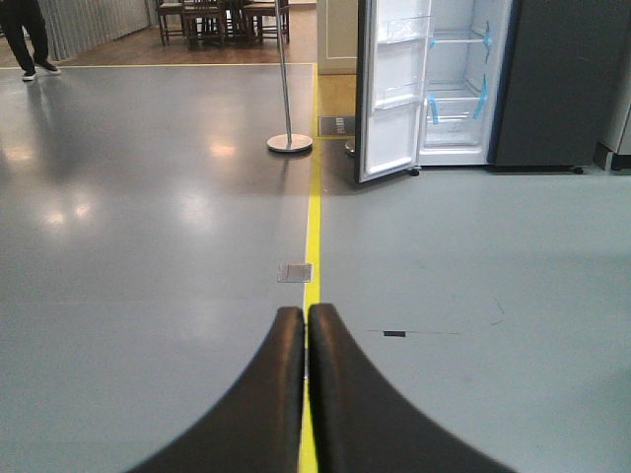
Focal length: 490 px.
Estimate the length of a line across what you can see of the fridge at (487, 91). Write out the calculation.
True size ~ 116.2 cm
Opposite edges: (357, 91), (607, 91)
Size in the image = 607 - 357 = 250 px
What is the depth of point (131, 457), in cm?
109.9
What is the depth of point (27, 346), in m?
1.44
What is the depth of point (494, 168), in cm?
247.0
